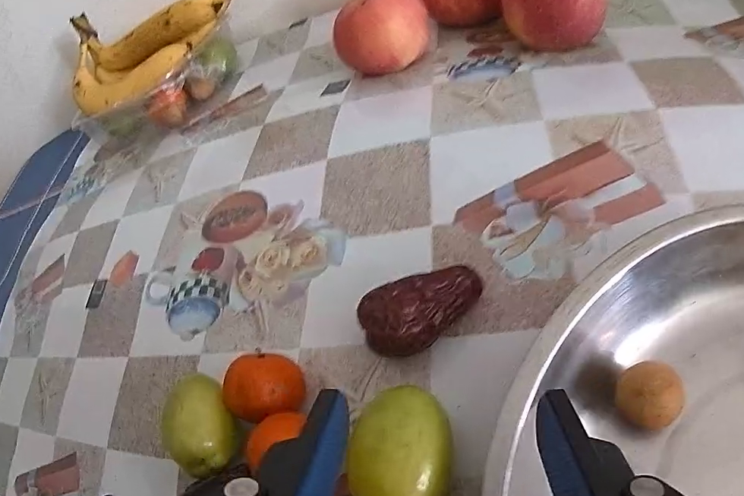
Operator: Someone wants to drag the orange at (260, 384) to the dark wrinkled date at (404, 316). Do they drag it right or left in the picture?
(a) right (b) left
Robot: a
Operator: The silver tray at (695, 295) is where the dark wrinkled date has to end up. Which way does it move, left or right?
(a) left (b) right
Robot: b
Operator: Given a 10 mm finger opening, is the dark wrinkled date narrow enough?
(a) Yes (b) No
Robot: b
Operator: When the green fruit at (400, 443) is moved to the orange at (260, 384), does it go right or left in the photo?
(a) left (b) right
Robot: a
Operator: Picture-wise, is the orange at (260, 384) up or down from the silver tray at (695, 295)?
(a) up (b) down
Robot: b
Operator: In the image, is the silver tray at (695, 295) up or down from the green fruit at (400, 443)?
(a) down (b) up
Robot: b
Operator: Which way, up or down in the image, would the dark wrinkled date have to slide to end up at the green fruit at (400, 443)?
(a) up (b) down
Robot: b
